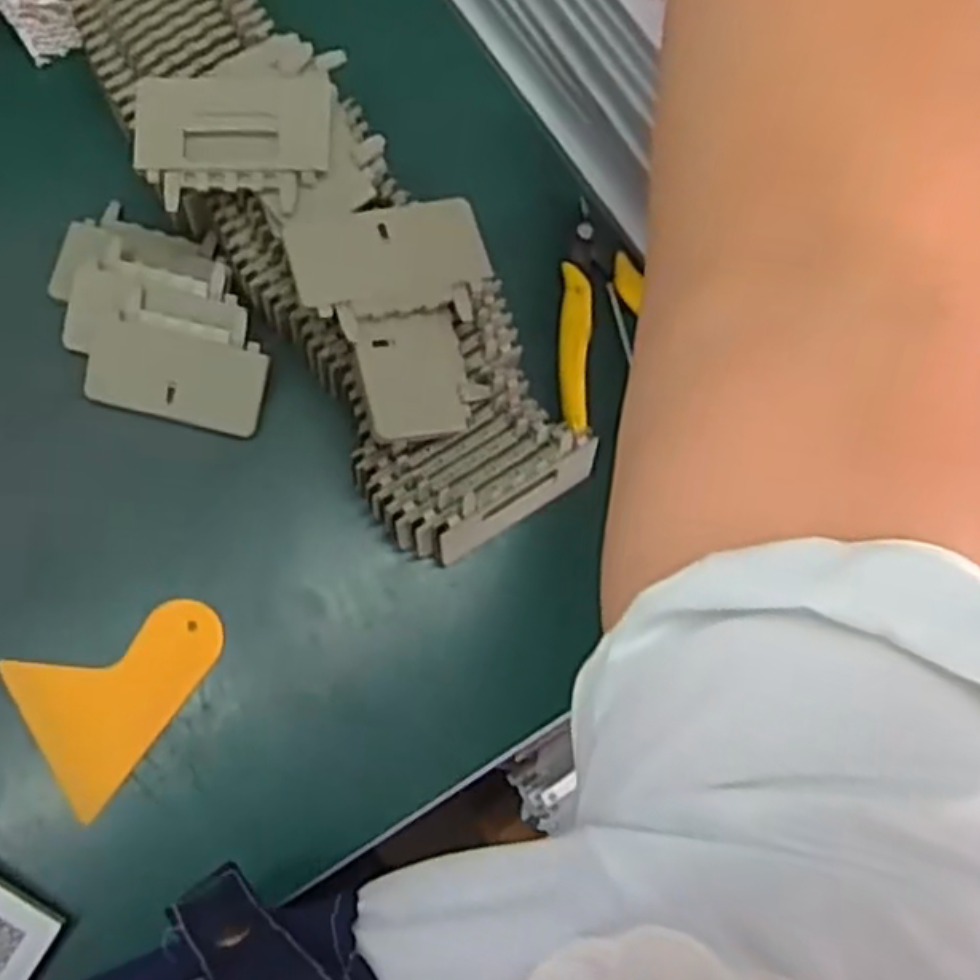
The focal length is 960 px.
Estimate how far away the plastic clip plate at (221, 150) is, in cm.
42.1
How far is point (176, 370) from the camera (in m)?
0.463
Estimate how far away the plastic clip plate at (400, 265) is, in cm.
41.9
